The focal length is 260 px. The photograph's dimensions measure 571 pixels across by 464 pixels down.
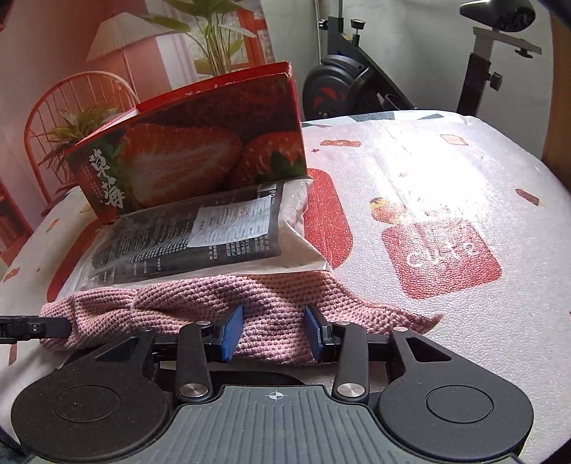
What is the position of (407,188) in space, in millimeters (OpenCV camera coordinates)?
(144, -65, 254)

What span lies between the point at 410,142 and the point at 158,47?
30.10 inches

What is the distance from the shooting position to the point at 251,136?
24.8cm

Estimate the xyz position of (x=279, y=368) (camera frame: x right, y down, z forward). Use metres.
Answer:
(0.004, 0.065, 0.136)

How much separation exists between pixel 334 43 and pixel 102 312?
113.0 cm

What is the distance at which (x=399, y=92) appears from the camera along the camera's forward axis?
73.0 cm

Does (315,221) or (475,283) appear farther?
(315,221)

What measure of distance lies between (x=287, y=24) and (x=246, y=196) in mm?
1301

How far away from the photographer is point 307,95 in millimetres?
1108

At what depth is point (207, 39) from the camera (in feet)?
2.11

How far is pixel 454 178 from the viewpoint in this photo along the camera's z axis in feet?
0.83

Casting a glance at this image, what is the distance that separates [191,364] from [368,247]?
0.18m

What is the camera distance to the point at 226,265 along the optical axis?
190mm

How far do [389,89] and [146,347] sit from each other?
1006 mm

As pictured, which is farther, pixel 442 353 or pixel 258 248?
pixel 258 248

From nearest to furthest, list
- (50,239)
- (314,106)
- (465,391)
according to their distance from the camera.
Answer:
1. (465,391)
2. (50,239)
3. (314,106)

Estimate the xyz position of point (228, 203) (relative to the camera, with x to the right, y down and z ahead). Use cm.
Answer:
(-4.2, -4.3, 24.8)

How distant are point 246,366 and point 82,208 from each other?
487 mm

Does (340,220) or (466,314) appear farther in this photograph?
(340,220)

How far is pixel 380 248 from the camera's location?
0.20m

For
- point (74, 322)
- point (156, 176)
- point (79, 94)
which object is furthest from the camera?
point (79, 94)

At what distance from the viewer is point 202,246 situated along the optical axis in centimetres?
20.9

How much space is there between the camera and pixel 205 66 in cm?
69.9
